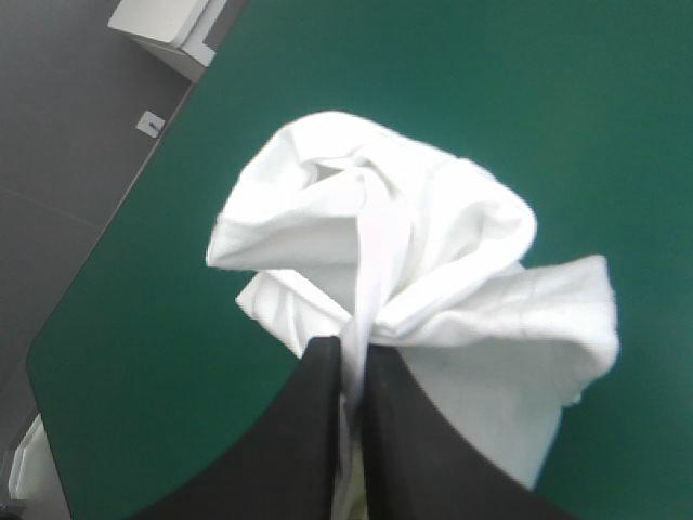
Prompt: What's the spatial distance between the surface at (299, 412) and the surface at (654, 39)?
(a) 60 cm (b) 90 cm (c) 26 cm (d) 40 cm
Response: d

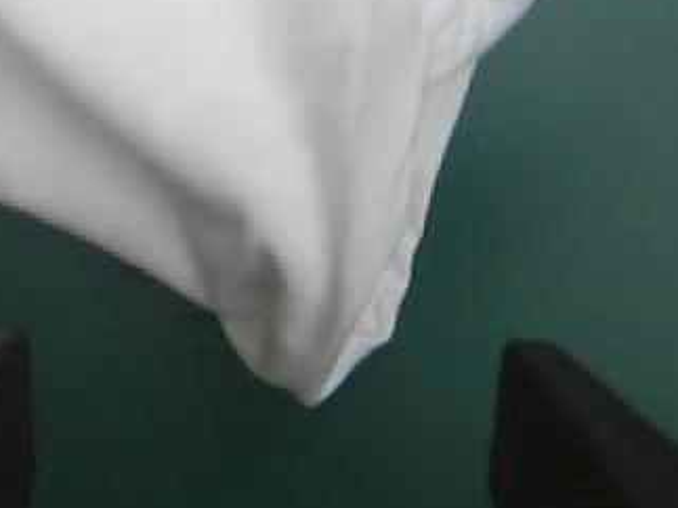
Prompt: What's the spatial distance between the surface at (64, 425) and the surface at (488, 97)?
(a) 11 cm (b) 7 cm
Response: a

